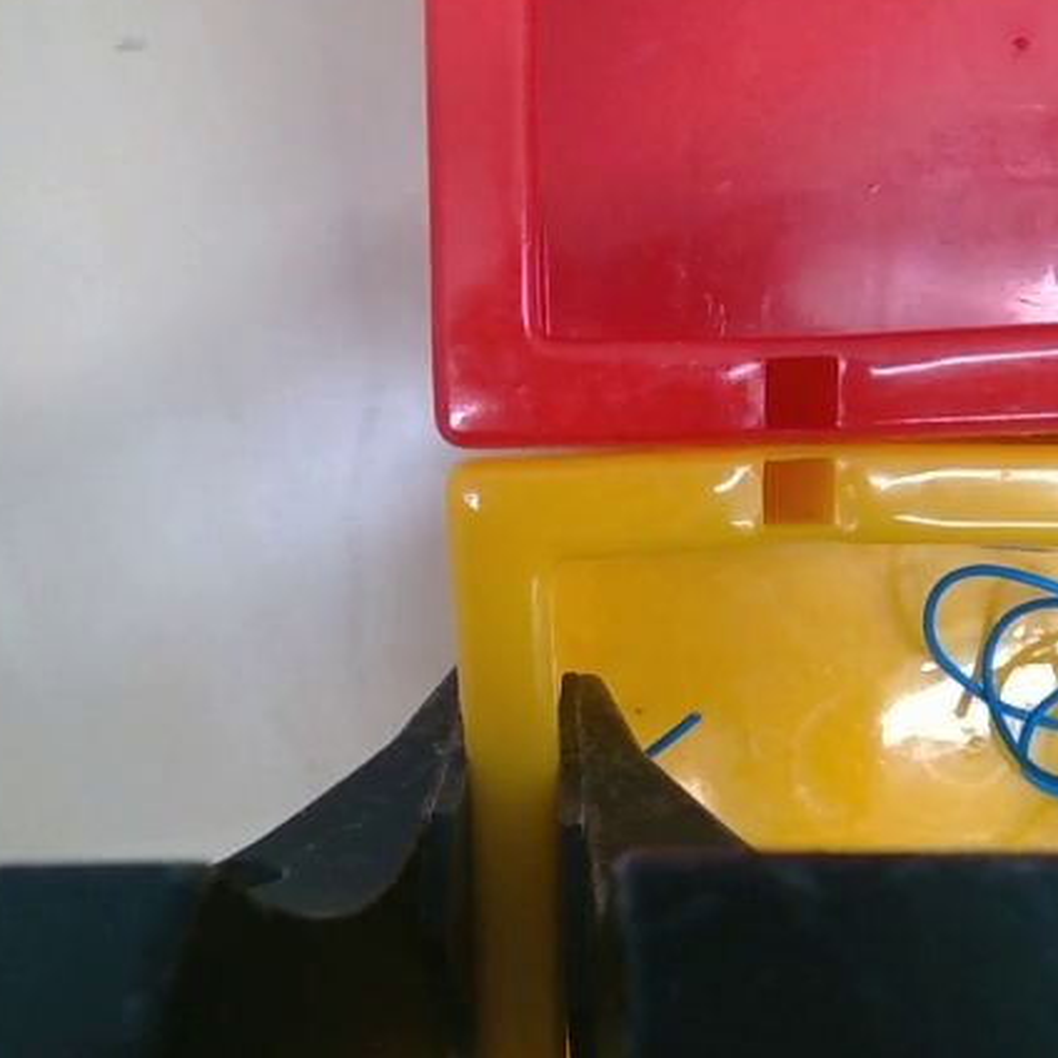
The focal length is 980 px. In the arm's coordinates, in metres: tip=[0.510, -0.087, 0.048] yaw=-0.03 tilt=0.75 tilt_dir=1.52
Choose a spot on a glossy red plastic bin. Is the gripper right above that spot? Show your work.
Glossy red plastic bin: at (887, 190)
Spot straight below the gripper: (532, 645)
Offset right in the picture ≈ 0.060 m
Offset up in the picture ≈ 0.078 m
Picture right, in the arm's axes = (cos(yaw), sin(yaw)) = (cos(-0.03), sin(-0.03)) = (1.000, -0.030)
Picture up, in the arm's axes = (-sin(yaw), cos(yaw)) = (0.030, 1.000)
Move = offset right × picture right + offset up × picture up = 0.060 × (1.000, -0.030) + 0.078 × (0.030, 1.000) = (0.062, 0.076) m
New position = tip + move = (0.510, -0.087) + (0.062, 0.076) = (0.572, -0.011) m
Length of the move = √(0.062² + 0.076²) = 0.098 m
Lined up (within 0.02 m)? 0.098 ≥ 0.02, so no
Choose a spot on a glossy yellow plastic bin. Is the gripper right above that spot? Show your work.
Glossy yellow plastic bin: at (887, 495)
Spot straight below the gripper: (532, 645)
Offset right in the picture ≈ 0.036 m
Offset up in the picture ≈ 0.031 m
Picture right, in the arm's axes = (cos(yaw), sin(yaw)) = (cos(-0.03), sin(-0.03)) = (1.000, -0.030)
Picture up, in the arm's axes = (-sin(yaw), cos(yaw)) = (0.030, 1.000)
Move = offset right × picture right + offset up × picture up = 0.036 × (1.000, -0.030) + 0.031 × (0.030, 1.000) = (0.037, 0.030) m
New position = tip + move = (0.510, -0.087) + (0.037, 0.030) = (0.547, -0.057) m
Length of the move = √(0.037² + 0.030²) = 0.048 m
Lined up (within 0.02 m)? 0.048 ≥ 0.02, so no
